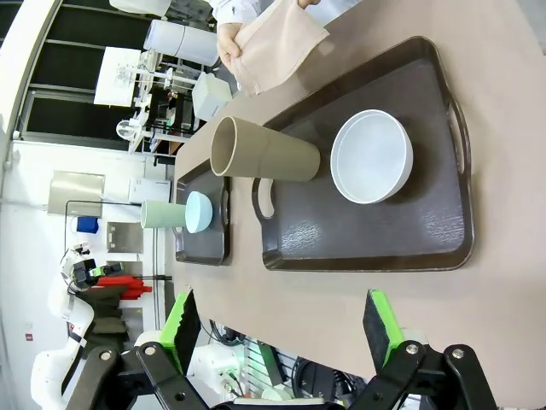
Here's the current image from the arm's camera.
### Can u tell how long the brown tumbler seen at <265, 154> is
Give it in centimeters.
17.2

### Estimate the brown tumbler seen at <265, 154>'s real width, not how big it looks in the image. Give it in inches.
2.8

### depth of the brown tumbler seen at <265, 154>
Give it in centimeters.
43.0

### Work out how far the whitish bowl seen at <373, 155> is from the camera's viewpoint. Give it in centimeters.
38.6

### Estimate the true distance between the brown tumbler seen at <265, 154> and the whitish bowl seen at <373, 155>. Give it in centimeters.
14.7

